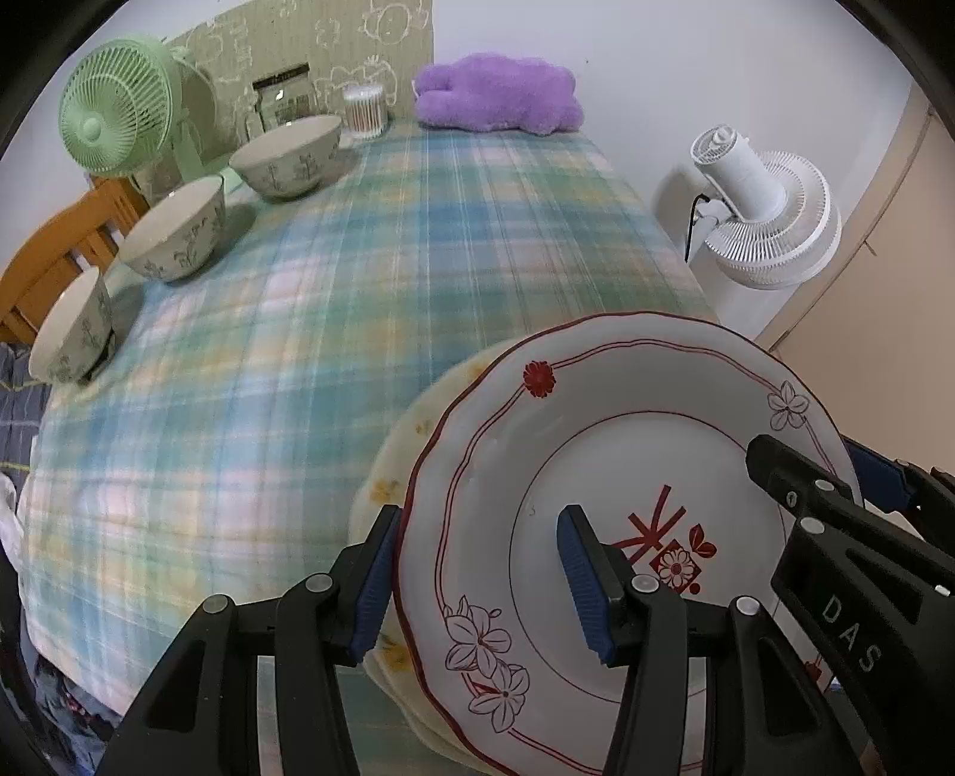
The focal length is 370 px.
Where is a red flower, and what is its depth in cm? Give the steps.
Location: (538, 373)
Edges: (539, 361), (539, 397)
Apparent size = 397 − 361 = 36 px
Physical size ≈ 1.3 cm
Distance from the camera = focal length × physical size / apparent size = 370 × 1.3 / 36 = 13.4 cm
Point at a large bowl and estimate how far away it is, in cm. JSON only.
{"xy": [286, 160], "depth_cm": 23.8}
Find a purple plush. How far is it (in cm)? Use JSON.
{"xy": [495, 101], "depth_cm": 33.7}
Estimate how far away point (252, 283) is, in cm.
24.6
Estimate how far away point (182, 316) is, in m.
0.232
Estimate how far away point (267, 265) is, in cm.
25.5
